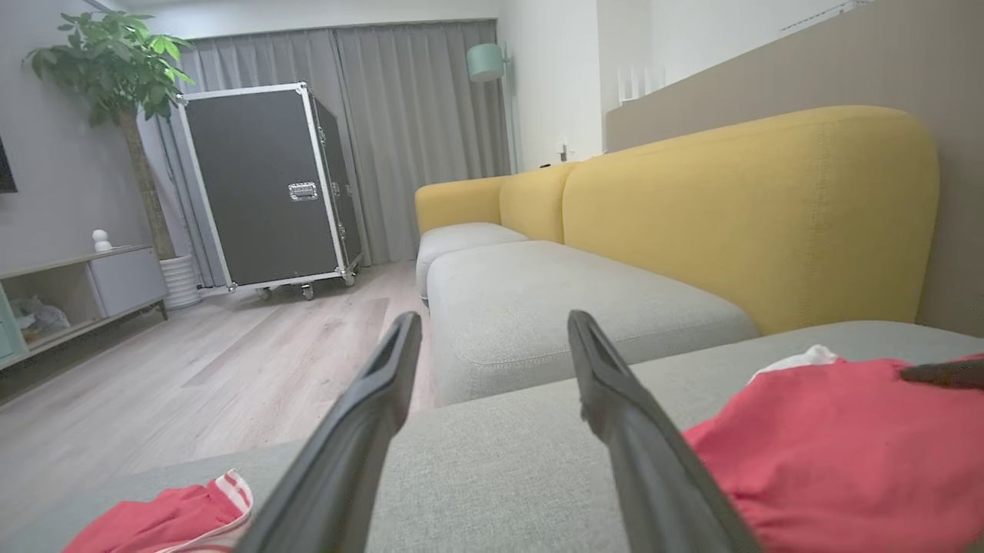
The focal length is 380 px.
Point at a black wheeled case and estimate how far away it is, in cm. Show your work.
Position in the image: (265, 184)
Edge pixels: (252, 87), (295, 285)
Size in the image = sqrt((295 - 252)^2 + (285 - 87)^2) = 203 px
Actual size ≈ 116.6 cm
Depth = focal length * actual size / size in the image = 380 * 116.6 / 203 = 218.3 cm
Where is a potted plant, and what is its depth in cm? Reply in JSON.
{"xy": [115, 70], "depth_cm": 209.9}
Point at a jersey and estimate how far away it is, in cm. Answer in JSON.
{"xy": [177, 514], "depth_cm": 23.2}
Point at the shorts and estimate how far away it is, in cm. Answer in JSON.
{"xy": [830, 445], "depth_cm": 21.1}
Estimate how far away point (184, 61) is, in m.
2.91
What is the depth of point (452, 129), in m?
3.43
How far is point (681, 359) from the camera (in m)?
0.45
